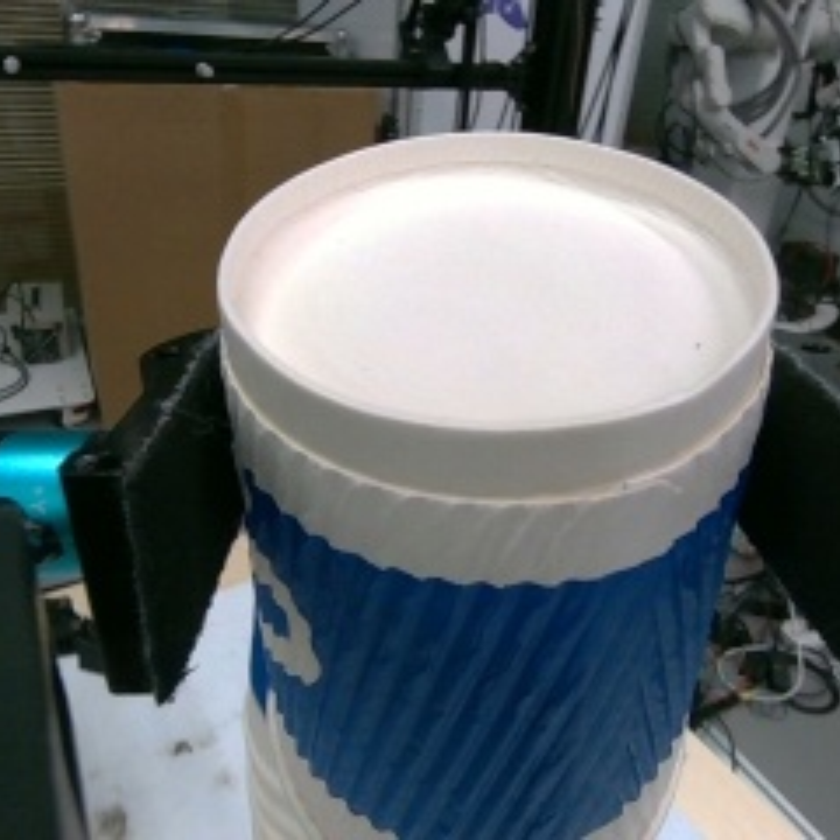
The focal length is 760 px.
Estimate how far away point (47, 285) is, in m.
2.328
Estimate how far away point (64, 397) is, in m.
2.022
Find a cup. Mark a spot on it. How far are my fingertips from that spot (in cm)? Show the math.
Where the fingertips would meet: at (483, 463), depth ≈ 11.2 cm
Cup: at (495, 526), depth ≈ 7.1 cm
Ahead = object depth - fingertip depth = 7.1 - 11.2 = -4.1 cm
Right of the fingertips ≈ -0.2 cm
Down from the fingertips ≈ 0.3 cm
Straight-line distance = √(ahead² + right² + down²) = √((-4.1)² + (-0.2)² + 0.3²) = 4.1 cm
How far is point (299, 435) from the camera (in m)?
0.073
